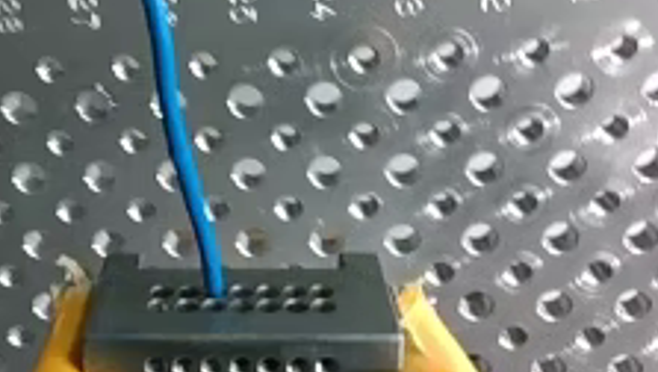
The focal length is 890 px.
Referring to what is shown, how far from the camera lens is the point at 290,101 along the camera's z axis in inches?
8.90

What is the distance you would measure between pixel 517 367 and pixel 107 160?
0.127 metres

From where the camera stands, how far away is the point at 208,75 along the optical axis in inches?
8.80

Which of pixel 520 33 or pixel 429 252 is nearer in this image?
pixel 520 33

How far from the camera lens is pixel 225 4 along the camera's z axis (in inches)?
8.52

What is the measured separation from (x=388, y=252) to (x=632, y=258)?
63 millimetres

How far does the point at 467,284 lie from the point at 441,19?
0.239ft

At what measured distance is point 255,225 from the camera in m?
0.239

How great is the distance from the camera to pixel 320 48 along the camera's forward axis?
22.1 cm

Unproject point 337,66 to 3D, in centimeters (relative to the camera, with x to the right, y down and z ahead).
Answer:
(0.2, -3.0, 22.3)

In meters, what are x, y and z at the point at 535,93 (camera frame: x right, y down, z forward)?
(0.050, -0.023, 0.226)

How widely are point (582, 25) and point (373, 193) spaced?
0.212 ft

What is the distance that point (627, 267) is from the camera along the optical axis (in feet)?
0.799

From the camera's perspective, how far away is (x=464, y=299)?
0.249 meters

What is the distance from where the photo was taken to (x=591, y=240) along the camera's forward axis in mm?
241

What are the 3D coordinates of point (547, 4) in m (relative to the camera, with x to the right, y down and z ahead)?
(0.051, -0.043, 0.217)

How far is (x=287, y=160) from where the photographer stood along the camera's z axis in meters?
0.232

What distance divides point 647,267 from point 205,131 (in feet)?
0.396

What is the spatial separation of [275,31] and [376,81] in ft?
0.092
